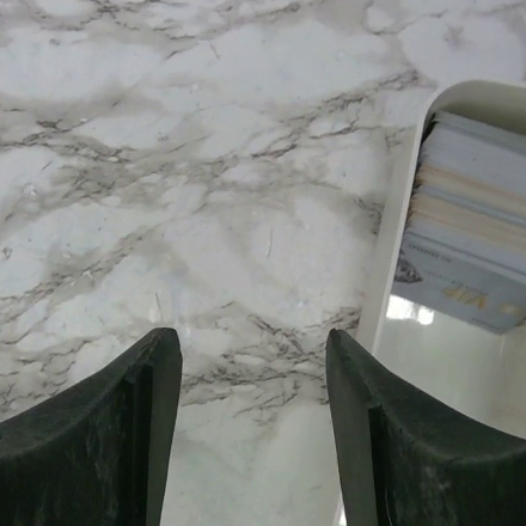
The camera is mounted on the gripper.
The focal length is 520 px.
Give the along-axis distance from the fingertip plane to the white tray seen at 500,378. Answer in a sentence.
Depth-wise, along the approach, the white tray seen at 500,378 lies in front of the fingers by 7.5 centimeters.
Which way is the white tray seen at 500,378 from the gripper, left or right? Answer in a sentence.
Compared with the jaws, the white tray seen at 500,378 is off to the right.
